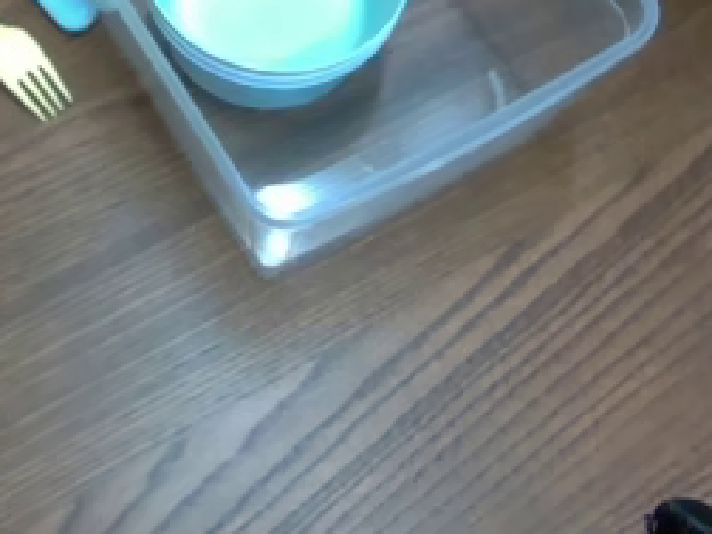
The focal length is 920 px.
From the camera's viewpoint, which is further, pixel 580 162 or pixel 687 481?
pixel 580 162

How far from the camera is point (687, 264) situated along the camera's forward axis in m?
0.451

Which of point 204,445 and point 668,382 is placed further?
point 668,382

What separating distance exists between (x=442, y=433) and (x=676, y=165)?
0.575ft

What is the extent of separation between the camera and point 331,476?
0.398 meters

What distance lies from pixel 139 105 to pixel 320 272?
120 millimetres

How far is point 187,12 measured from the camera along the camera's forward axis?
428 millimetres

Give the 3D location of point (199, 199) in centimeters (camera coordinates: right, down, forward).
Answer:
(-7.4, -3.2, 42.5)

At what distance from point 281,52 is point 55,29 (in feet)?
0.382

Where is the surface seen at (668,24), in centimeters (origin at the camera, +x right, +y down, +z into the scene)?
(15.5, -12.4, 49.0)

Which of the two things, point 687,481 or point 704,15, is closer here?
point 687,481

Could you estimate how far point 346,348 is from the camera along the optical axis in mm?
415

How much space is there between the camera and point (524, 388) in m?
0.422

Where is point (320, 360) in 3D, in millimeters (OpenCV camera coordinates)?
(-17, 41, 411)

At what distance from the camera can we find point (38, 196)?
413 mm

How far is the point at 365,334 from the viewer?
1.370 ft

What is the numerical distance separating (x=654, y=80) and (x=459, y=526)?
0.239 m

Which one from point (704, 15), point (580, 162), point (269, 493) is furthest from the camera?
point (704, 15)

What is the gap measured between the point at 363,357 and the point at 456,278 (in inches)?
2.26

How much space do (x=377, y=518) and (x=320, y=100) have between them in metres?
0.194

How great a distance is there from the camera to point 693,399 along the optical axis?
43.2 centimetres

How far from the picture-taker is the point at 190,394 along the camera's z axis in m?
0.398

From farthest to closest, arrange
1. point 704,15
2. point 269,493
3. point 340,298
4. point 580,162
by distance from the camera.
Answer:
point 704,15 > point 580,162 > point 340,298 > point 269,493
